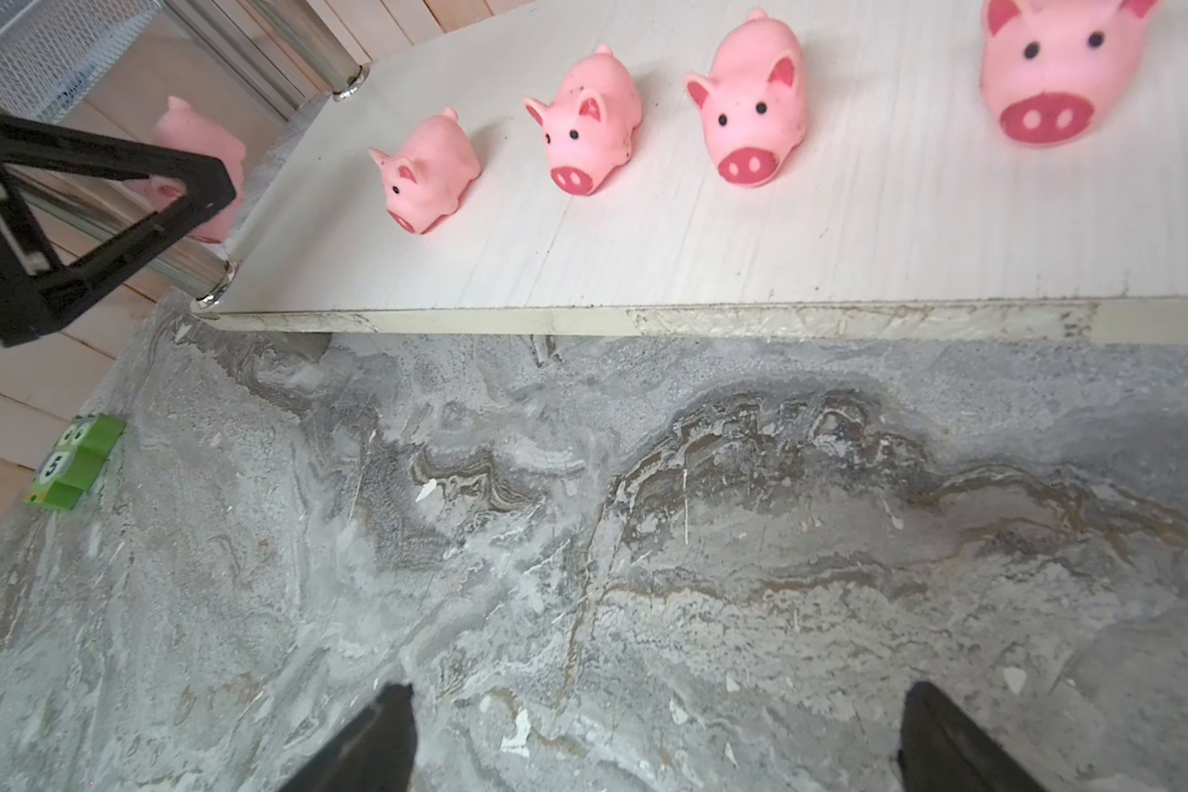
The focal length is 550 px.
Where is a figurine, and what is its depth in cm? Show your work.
Position in the image: (588, 122)
Opposite edges: (547, 154), (636, 90)
Apparent size = √((636 - 547)² + (154 - 90)²) = 110 px
Real size ≈ 4.0 cm
Depth = focal length · real size / apparent size = 550 · 4.0 / 110 = 20.0 cm
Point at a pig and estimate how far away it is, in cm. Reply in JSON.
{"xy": [1065, 20], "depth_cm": 12.1}
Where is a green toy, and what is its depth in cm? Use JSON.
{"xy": [73, 464], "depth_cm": 42.9}
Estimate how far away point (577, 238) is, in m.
0.202
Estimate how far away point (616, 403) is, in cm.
24.6
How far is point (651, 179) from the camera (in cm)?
20.1
